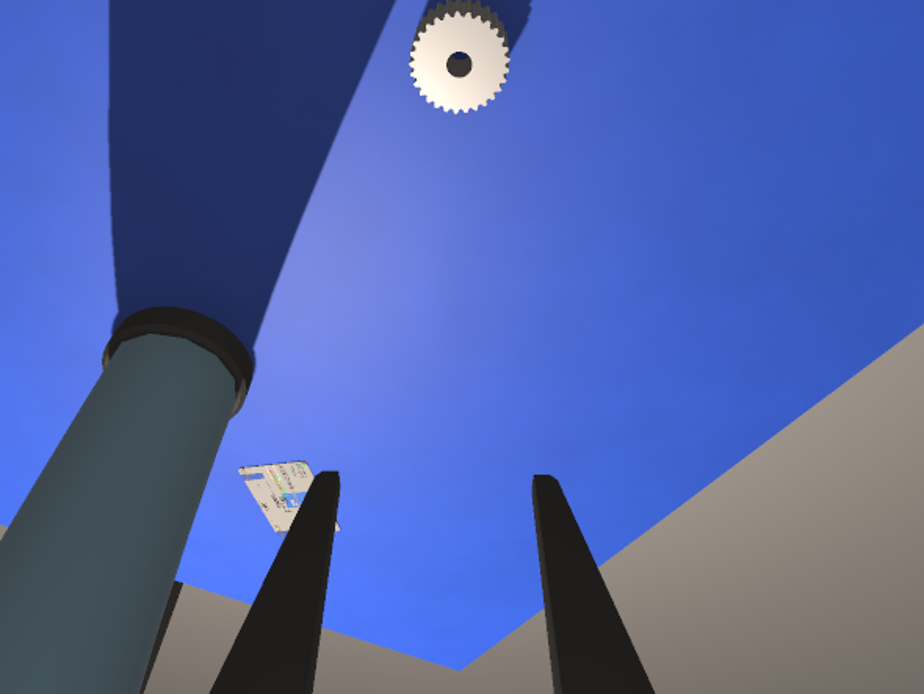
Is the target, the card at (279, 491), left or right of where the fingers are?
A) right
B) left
B) left

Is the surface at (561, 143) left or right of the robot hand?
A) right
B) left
A) right

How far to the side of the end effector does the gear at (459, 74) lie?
0.8 cm to the right.

